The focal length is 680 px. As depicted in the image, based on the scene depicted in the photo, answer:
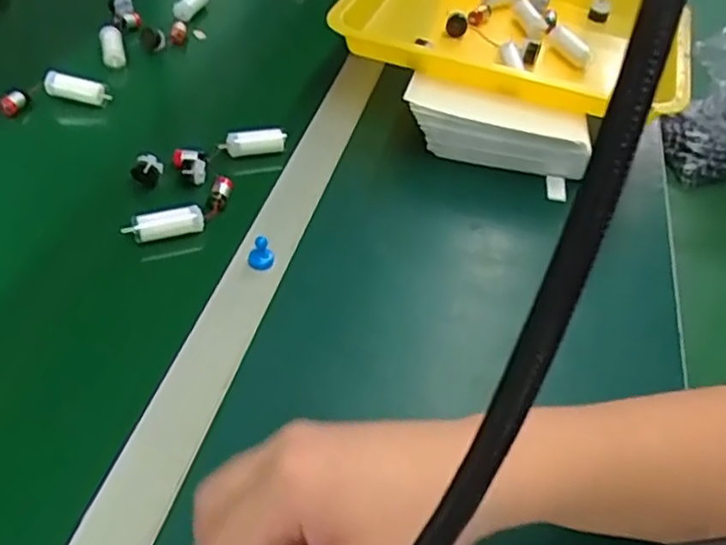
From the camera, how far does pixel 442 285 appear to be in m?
0.510

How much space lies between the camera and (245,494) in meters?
0.291

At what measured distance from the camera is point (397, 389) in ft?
1.619

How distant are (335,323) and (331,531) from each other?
233mm

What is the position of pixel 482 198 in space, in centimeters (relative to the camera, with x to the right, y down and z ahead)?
(10.7, -6.6, 60.5)

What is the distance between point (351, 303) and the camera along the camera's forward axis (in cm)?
50.5

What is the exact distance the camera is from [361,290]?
50.9 cm

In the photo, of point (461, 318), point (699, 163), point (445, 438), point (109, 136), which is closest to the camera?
point (445, 438)

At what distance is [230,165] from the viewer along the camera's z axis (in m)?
0.619

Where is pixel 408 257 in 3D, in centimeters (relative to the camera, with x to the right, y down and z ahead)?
(3.5, -1.2, 52.6)

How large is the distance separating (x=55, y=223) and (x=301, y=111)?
470 millimetres

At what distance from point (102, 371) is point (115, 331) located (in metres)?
0.038

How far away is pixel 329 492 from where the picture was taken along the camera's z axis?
28.1cm

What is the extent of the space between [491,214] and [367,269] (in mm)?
137

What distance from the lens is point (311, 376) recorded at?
49.1cm

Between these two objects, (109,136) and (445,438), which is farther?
(109,136)

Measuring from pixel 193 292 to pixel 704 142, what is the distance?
1.879 m

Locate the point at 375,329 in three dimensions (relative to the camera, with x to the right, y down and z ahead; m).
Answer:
(0.009, 0.042, 0.501)

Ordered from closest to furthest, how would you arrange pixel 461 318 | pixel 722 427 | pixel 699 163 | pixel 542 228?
1. pixel 722 427
2. pixel 461 318
3. pixel 542 228
4. pixel 699 163

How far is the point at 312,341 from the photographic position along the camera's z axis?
1.624 feet

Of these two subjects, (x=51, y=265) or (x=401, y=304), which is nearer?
(x=401, y=304)

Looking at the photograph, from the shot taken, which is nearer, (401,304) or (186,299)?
(401,304)

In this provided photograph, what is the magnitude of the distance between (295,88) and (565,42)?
409 mm
